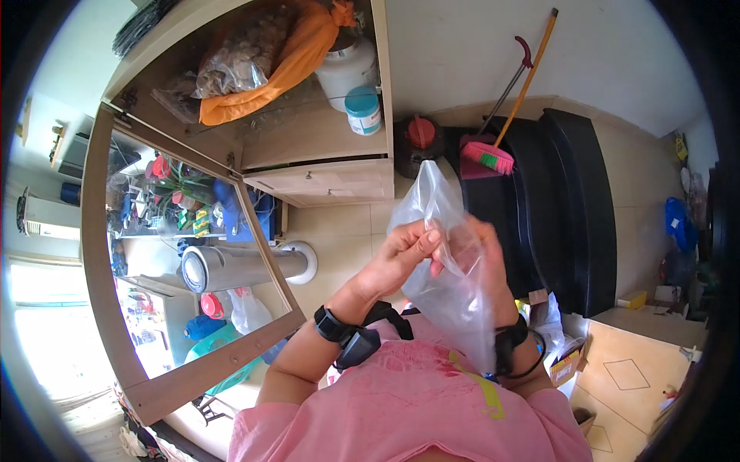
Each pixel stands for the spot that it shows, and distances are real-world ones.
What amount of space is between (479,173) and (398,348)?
4.573 feet

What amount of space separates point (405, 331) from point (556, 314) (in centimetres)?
121.6

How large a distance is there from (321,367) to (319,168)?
2.283 ft

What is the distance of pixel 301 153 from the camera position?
0.845m

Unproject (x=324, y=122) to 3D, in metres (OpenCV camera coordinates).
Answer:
(-0.155, -0.379, 0.831)

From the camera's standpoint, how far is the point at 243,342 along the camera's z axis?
1.415 feet

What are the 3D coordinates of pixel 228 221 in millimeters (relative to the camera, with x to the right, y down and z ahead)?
(-775, -7, 1181)

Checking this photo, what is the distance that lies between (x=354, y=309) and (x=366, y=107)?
553 mm

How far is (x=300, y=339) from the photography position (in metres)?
0.302

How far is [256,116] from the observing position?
768 mm

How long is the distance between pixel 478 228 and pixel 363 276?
15.8 cm

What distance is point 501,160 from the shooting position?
1.280 metres

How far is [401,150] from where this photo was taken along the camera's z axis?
1256 mm

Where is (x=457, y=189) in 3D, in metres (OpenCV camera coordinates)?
(0.619, -0.221, 1.512)

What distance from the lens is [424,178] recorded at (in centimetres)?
26.7

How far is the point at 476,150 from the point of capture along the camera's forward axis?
128.2 centimetres

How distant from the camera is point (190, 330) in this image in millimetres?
1210
